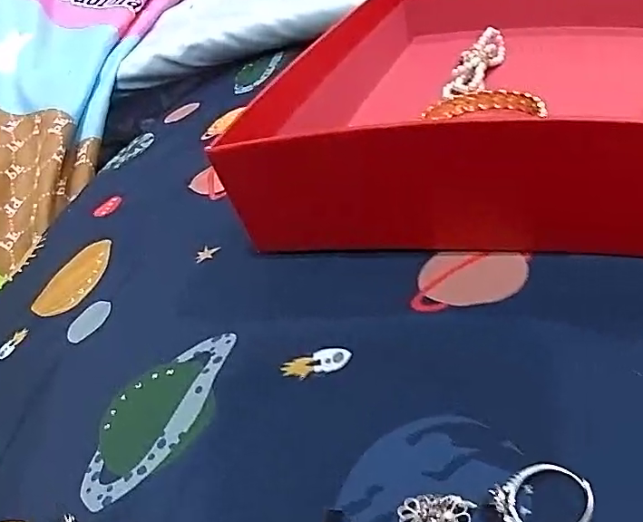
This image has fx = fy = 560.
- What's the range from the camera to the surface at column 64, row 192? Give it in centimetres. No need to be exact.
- 42 centimetres
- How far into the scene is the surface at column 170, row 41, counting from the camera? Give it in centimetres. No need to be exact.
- 47 centimetres
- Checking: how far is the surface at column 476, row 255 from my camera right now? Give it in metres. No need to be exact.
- 0.18 metres
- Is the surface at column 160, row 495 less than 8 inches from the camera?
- Yes
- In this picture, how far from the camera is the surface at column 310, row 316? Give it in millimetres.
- 185 millimetres
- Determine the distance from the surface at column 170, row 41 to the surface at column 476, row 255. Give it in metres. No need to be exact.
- 0.40 metres
